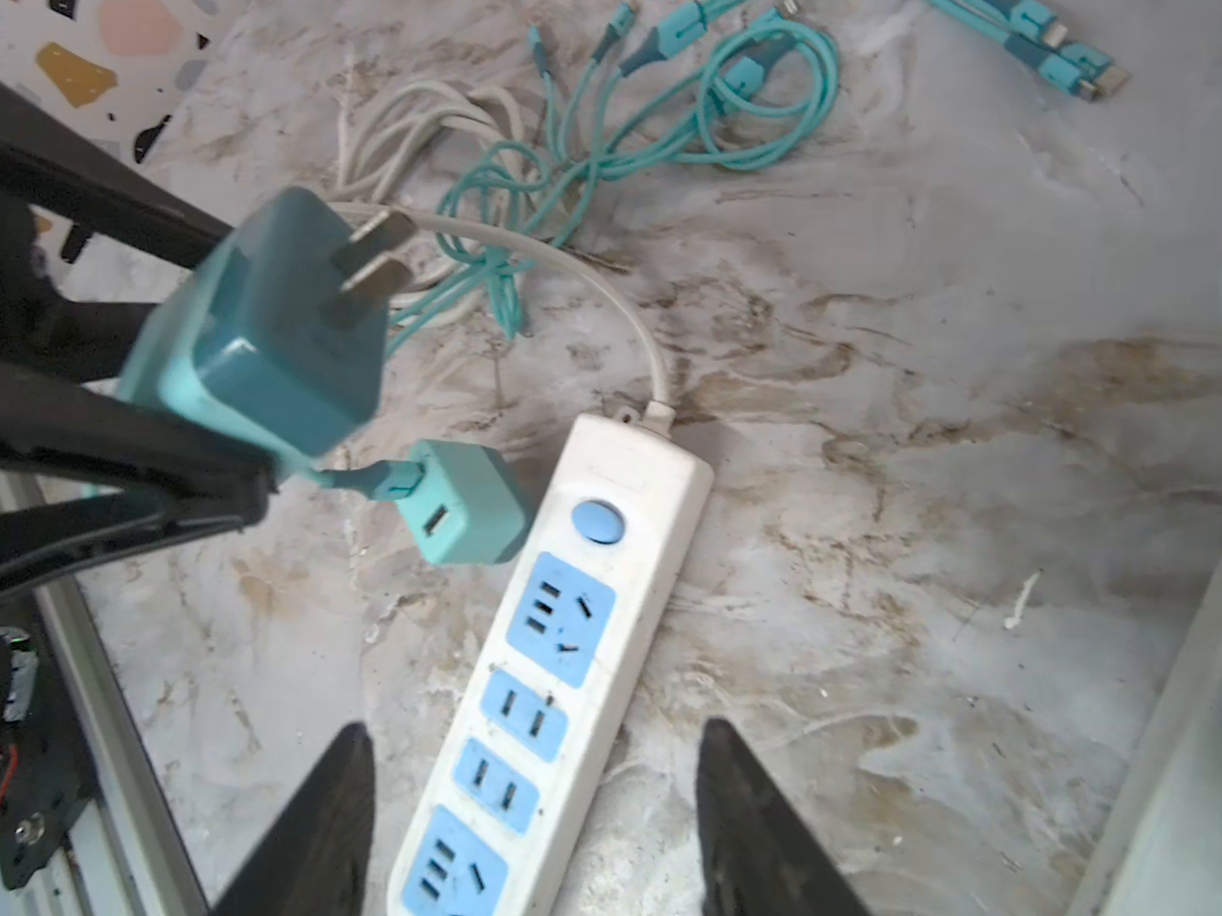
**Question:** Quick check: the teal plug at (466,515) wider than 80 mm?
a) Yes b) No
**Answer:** b

